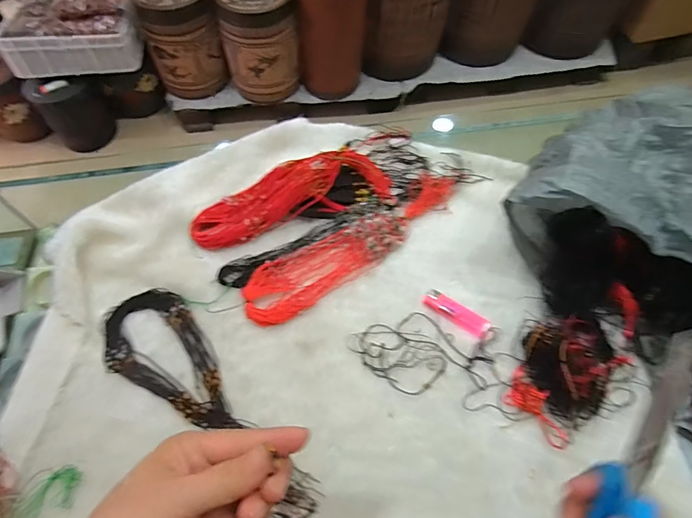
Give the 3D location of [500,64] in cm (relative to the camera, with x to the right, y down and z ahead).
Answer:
(68.8, -87.7, 187.3)

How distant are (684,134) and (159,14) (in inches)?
63.75

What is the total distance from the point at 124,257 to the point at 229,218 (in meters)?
0.145

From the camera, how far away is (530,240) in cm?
53.0

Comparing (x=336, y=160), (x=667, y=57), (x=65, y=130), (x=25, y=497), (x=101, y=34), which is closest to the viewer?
(x=25, y=497)

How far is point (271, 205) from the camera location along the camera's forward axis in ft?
1.839

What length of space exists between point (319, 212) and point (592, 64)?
1952mm

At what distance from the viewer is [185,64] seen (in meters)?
1.578

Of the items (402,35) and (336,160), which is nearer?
(336,160)

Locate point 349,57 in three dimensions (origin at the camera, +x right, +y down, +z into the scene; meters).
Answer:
(0.009, -0.816, 1.646)

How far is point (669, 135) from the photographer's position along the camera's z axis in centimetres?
45.8

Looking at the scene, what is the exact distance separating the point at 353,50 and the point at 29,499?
1.665m

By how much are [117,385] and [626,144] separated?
2.051 ft

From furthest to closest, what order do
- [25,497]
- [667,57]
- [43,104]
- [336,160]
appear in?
[667,57] → [43,104] → [336,160] → [25,497]

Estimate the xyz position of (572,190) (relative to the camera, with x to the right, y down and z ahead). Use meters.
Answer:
(0.224, -0.069, 0.429)

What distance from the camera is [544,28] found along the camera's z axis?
1783mm

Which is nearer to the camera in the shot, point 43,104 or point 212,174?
point 212,174

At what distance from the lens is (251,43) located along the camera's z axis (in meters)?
1.535

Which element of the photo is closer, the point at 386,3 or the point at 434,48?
the point at 386,3

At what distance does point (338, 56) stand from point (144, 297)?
142.1 centimetres

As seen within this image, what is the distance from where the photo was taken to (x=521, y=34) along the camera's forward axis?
177.9 cm

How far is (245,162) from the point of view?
626 mm

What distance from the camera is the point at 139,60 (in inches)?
61.86
